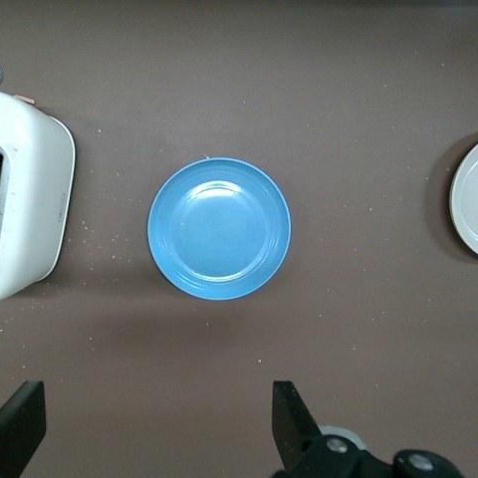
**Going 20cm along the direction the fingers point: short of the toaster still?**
yes

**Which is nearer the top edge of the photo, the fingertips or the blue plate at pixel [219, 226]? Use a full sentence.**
The blue plate at pixel [219, 226] is closer to the top edge than the fingertips.

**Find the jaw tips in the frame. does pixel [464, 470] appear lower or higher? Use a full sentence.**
Pixel [464, 470] is lower in the frame.

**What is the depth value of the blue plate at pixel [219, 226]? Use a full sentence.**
The estimated depth of the blue plate from the camera is 55.1cm.

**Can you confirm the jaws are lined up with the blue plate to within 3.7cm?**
no

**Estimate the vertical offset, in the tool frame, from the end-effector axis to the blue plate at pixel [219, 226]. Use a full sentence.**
The TCP, moving up or down in the gripper's own frame to center on the blue plate at pixel [219, 226], needs to go 5.2cm up.

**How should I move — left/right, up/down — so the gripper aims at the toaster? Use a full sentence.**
For a straight-on approach to the toaster, shift the end effector 14.2cm to the left and 14.1cm up.

